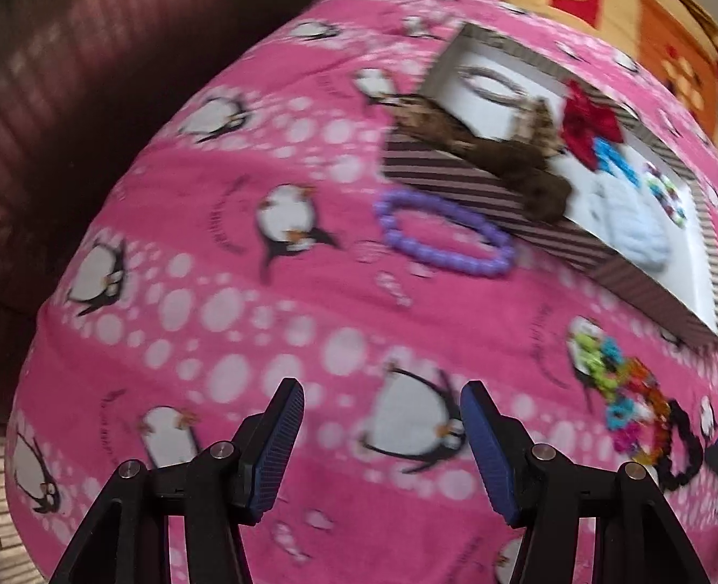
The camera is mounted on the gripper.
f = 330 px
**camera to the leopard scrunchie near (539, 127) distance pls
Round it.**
19 centimeters

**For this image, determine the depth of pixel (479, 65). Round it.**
26 centimeters

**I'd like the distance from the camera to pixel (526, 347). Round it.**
16 centimeters

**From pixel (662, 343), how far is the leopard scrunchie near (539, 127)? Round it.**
19 centimeters

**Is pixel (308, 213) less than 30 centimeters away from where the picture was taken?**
yes

